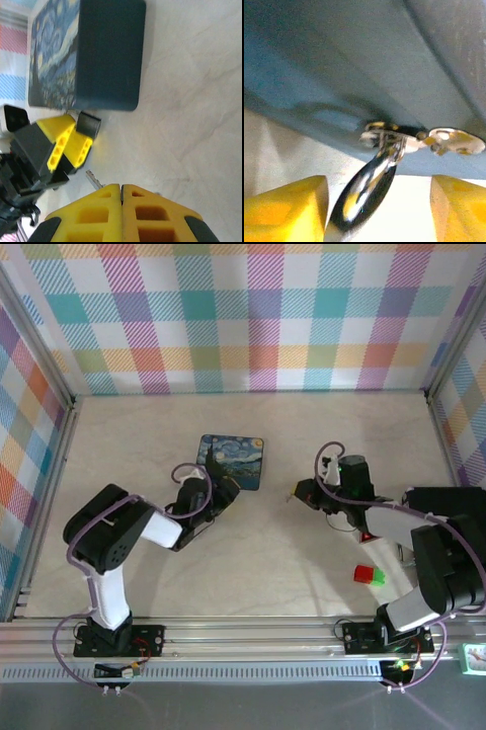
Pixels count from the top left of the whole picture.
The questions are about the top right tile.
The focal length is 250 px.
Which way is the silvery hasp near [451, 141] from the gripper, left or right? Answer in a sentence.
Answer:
That's right.
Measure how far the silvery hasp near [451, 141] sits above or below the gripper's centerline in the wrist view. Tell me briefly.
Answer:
Looks like 1.2 inches up.
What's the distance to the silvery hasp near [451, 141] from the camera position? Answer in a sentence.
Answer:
The depth is 2.7 inches.
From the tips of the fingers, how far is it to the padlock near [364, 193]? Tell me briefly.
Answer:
Looks like 0.8 inches.
